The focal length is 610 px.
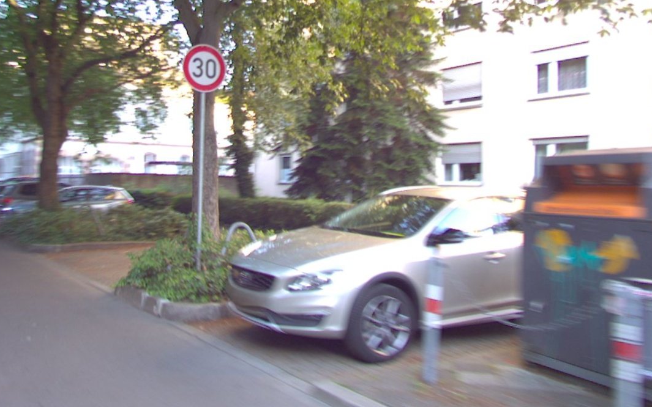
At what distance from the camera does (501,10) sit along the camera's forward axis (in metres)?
7.56

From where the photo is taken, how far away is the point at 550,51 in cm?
2016

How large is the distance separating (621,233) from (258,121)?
34.3ft

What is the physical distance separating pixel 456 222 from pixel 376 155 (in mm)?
11991

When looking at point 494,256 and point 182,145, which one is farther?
point 182,145

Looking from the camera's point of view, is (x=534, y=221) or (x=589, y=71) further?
(x=589, y=71)

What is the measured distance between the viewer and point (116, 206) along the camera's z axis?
775 inches

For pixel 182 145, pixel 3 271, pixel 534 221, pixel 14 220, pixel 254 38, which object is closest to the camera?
pixel 534 221

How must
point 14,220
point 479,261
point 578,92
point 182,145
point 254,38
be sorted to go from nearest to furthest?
point 479,261 → point 254,38 → point 14,220 → point 578,92 → point 182,145

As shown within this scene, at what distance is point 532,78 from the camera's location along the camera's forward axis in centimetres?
2066

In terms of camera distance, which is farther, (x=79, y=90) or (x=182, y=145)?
(x=182, y=145)

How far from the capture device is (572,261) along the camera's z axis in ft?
16.1

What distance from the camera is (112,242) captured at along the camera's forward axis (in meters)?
14.1

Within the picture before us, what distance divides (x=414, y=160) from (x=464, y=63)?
5360 mm

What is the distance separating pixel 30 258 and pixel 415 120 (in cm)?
1276

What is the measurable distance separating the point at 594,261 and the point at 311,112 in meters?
15.6

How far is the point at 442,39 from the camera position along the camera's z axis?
10.2 m

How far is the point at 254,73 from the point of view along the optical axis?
1105cm

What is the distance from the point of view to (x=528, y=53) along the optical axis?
20.7m

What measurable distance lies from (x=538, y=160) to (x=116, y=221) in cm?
1360

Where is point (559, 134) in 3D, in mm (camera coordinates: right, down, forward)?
(7114, -2122, 19888)

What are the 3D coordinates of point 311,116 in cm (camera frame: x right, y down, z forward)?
(-49, -275, 1967)

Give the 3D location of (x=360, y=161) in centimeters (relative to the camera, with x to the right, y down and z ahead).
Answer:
(108, -135, 1993)
